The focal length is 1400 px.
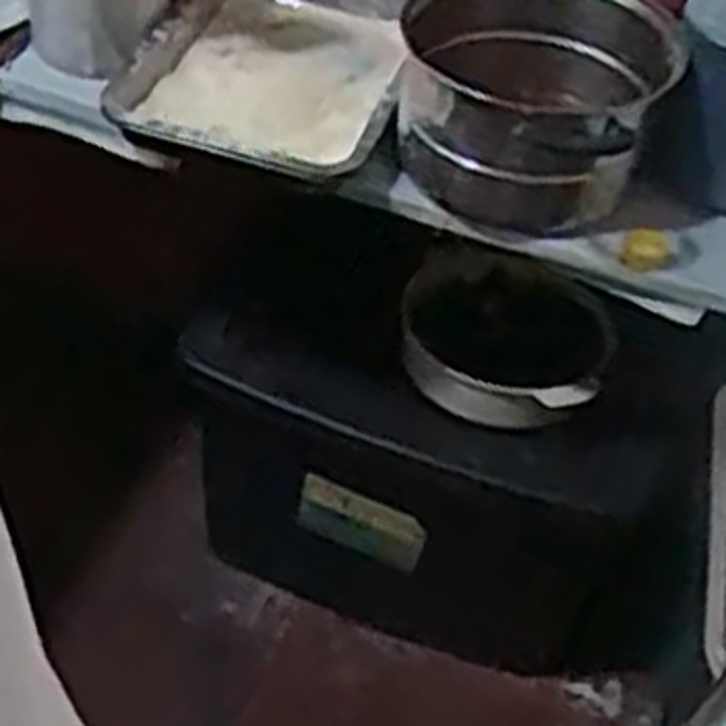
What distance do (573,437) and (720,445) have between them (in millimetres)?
479

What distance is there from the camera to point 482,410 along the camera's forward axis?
1.547 metres

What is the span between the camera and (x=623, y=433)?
1.528 m

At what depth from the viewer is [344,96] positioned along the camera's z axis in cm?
141.6

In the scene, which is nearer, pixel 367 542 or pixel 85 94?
pixel 85 94

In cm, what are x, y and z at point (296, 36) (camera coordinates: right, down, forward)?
(-7.1, -35.6, 151.0)

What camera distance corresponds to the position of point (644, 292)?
1.279 meters

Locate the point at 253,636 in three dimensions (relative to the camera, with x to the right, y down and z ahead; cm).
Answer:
(-13.8, 33.9, 176.1)

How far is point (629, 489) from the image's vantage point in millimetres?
1497

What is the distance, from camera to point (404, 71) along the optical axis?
1.280m

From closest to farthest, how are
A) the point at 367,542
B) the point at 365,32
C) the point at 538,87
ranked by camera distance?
1. the point at 538,87
2. the point at 365,32
3. the point at 367,542

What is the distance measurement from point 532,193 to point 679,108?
0.151 metres

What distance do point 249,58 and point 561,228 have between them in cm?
37.7

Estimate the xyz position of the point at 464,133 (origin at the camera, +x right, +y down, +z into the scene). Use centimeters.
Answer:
(8.9, -20.4, 125.1)

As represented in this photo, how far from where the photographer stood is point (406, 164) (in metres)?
1.312

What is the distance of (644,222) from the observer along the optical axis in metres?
1.324

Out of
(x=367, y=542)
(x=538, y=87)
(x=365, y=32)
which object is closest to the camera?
(x=538, y=87)

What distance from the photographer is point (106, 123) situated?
1.346 metres

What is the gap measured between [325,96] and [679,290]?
1.320 feet

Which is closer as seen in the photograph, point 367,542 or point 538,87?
point 538,87

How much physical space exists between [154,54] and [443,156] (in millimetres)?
341

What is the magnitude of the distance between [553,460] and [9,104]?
0.691 metres
